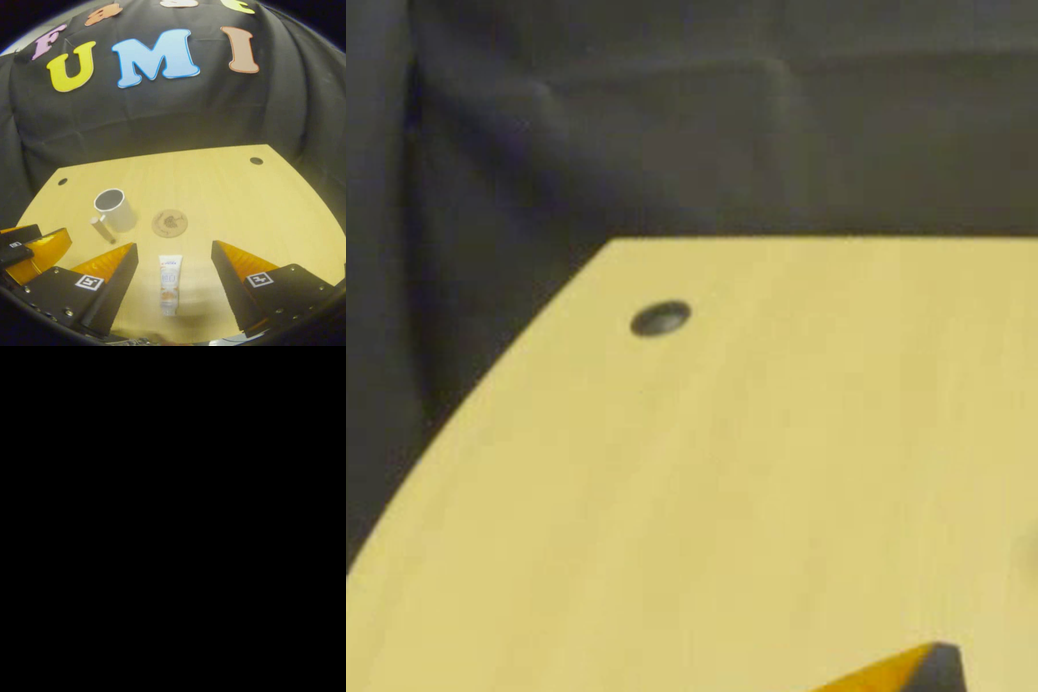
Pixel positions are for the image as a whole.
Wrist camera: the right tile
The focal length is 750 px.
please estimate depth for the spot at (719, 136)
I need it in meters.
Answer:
0.831 m.
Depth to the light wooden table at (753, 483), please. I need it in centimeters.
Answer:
47.1 cm.
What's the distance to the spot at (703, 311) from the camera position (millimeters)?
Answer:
684 mm.
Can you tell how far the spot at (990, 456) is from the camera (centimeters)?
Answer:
42.7 cm.
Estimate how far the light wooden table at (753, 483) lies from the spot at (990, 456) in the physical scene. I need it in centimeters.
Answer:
15.5 cm.
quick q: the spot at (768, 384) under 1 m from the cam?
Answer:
Yes.
